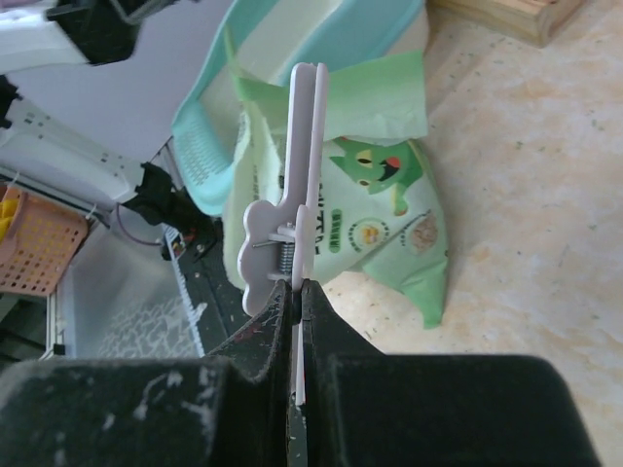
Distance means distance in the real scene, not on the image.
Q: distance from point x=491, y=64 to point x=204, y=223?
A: around 53.1 centimetres
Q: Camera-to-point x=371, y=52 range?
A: around 49.0 centimetres
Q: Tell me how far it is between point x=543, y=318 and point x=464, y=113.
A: around 27.0 centimetres
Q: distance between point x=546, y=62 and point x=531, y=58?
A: around 1.9 centimetres
